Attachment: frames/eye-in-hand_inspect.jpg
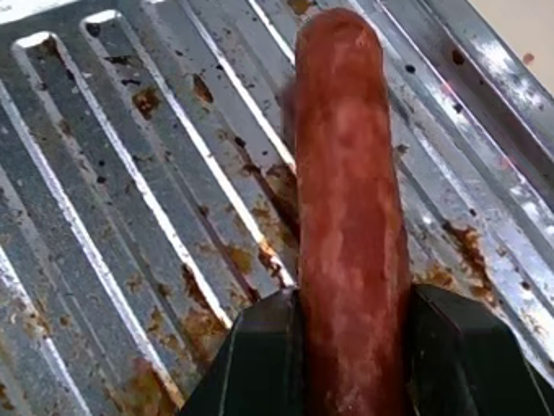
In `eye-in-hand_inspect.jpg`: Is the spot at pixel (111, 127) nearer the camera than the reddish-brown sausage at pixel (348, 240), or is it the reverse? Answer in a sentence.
Pretty sure it's the reddish-brown sausage at pixel (348, 240).
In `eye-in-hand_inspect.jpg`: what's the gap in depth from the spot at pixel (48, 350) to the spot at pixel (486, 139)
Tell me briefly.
Looks like 35 mm.
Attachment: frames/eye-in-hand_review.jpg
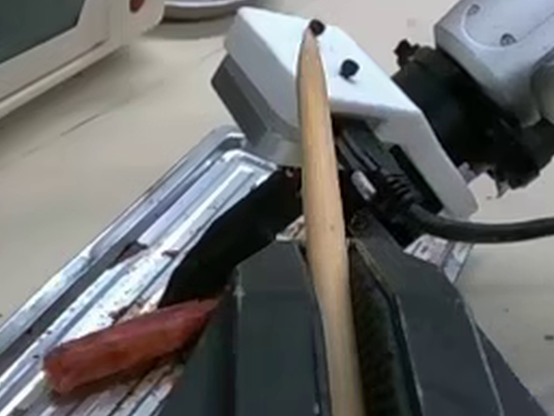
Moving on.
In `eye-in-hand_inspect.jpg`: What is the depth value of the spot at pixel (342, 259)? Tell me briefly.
Estimated at 93 mm.
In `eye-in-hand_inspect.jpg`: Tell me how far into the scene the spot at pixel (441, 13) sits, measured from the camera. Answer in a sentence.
The depth is 150 mm.
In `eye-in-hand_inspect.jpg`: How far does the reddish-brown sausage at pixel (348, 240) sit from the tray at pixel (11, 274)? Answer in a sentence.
That's roughly 59 mm.
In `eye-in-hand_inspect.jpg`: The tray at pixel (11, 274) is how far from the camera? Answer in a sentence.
The tray at pixel (11, 274) sits about 112 mm away.
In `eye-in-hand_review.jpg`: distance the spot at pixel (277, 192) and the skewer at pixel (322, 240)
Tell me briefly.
213 mm or so.
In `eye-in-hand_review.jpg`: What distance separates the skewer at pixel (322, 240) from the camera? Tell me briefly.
100 mm, roughly.
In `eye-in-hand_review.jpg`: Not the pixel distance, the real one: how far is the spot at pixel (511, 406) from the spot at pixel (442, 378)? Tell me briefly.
Roughly 6 mm in a straight line.
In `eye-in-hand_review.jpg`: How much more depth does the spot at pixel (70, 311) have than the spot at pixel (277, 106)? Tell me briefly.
by 87 mm
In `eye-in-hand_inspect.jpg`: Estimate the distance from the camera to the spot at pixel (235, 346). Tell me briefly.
Estimated at 78 mm.
